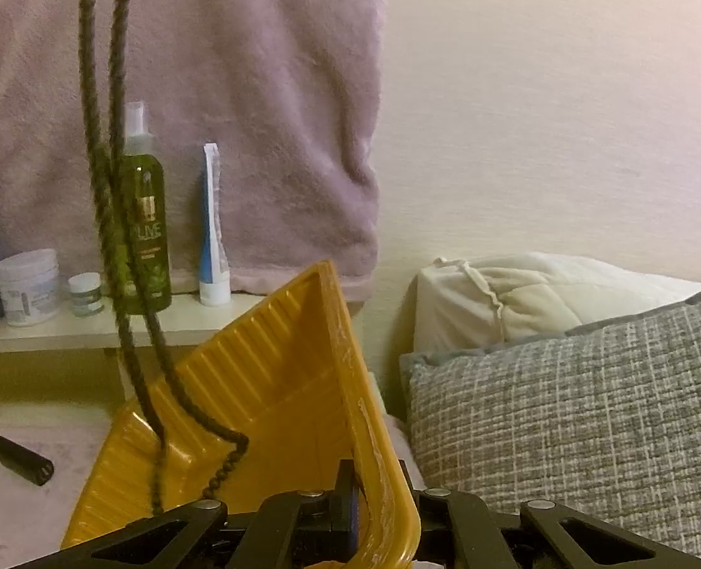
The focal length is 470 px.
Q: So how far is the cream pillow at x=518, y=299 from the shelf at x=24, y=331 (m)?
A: 0.430m
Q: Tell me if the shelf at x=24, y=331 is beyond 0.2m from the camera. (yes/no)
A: yes
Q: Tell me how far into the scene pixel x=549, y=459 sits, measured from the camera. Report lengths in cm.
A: 24.8cm
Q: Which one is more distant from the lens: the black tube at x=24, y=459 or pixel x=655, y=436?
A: the black tube at x=24, y=459
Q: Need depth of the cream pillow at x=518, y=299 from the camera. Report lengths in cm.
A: 37.6cm
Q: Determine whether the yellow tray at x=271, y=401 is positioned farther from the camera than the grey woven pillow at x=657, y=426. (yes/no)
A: yes
